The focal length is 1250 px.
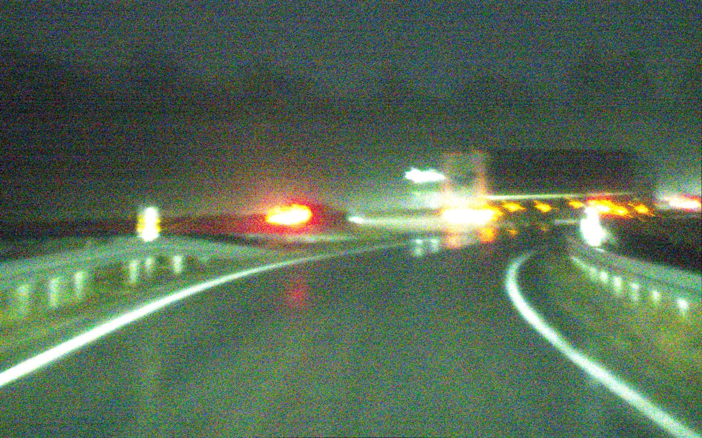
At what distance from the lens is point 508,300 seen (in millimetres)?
18420

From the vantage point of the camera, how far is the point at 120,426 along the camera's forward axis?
8308 millimetres

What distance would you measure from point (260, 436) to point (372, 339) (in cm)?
557

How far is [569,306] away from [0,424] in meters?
10.8

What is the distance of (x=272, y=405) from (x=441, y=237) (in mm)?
54394

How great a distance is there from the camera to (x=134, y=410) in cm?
875

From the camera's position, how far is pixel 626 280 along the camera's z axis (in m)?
17.3

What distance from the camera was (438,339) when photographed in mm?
13282

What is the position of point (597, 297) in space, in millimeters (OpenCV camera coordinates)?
(3612, 1196, 18167)

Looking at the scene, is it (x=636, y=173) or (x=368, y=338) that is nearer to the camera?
(x=368, y=338)

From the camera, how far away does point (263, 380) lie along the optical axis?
10.3 meters

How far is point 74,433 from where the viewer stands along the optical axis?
7969mm

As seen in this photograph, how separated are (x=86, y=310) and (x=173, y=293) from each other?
2332mm

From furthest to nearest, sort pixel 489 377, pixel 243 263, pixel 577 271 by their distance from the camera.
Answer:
pixel 243 263
pixel 577 271
pixel 489 377

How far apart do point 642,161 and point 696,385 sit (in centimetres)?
6345

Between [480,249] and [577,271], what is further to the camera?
[480,249]

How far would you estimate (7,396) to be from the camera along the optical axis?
9.46 m

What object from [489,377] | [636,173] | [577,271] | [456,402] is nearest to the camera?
[456,402]

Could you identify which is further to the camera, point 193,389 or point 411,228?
point 411,228

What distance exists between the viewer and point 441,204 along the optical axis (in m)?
63.1

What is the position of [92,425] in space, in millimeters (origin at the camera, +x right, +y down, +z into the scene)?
(-1709, 1399, 8365)

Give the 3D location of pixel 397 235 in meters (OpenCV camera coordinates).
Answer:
(1.74, 0.74, 45.04)

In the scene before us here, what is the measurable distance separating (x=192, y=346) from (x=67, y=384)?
2.71 metres
